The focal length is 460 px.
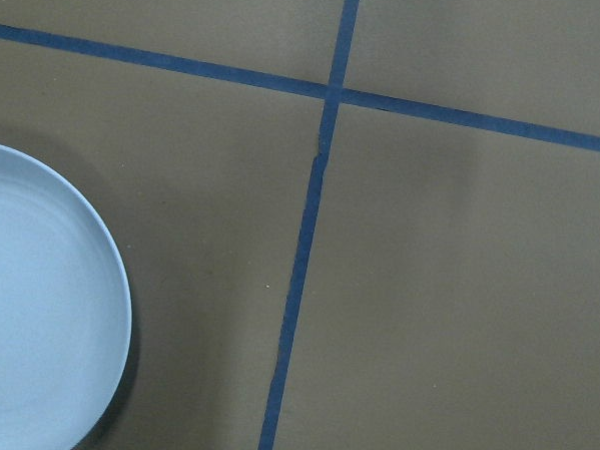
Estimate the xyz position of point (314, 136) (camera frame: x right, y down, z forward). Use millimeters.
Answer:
(10, -61, 322)

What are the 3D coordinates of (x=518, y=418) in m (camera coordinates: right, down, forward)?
(0.155, 0.138, 0.331)

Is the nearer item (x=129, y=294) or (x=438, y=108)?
(x=129, y=294)

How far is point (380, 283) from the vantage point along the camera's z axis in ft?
1.070

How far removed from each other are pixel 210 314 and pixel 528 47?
28.9 centimetres

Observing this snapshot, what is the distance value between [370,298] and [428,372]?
6.7 cm

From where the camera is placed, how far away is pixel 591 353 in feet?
1.084

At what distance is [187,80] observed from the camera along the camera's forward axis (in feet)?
1.047

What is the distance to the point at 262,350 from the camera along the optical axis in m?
0.326

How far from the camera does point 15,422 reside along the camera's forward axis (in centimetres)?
31.8

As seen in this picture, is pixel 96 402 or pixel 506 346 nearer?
pixel 96 402

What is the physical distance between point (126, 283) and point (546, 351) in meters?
0.293

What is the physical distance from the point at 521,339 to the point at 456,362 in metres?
0.049

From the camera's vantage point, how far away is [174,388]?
12.85 inches

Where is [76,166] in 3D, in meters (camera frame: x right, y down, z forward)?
(-0.155, -0.040, 0.320)

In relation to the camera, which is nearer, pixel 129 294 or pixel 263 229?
pixel 129 294

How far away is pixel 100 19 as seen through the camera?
31.7cm

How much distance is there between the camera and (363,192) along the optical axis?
32.4 cm

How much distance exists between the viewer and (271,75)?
0.320 metres

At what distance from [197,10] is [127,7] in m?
0.048

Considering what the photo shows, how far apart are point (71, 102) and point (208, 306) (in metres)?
0.170
